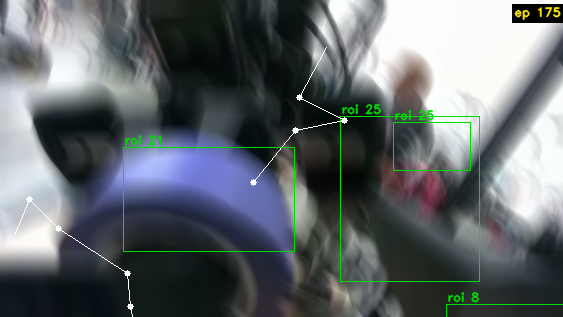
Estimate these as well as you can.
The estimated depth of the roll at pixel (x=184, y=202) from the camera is 7 cm.
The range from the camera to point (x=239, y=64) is 16 cm.
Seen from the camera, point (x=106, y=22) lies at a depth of 516 cm.
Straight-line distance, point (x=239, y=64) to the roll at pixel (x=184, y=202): 12 cm.
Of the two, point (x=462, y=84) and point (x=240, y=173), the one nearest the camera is point (x=240, y=173).
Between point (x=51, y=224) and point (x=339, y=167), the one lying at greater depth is point (x=51, y=224).
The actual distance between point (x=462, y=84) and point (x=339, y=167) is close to 468 cm.
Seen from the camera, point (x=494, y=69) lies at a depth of 383 cm.
